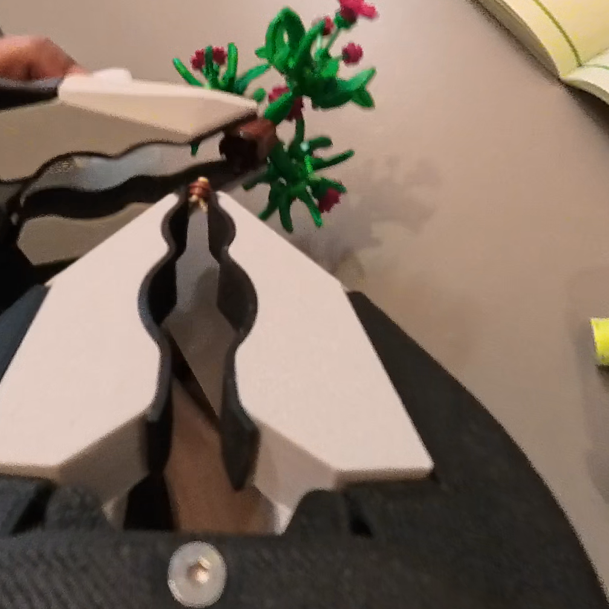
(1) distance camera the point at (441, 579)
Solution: 5.8cm
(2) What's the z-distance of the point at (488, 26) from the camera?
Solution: 22.6cm
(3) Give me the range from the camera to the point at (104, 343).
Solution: 7.9cm
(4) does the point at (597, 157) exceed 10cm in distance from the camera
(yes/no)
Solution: yes
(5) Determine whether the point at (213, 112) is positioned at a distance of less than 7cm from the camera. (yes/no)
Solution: no
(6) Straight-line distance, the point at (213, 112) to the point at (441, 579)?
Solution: 13.3cm
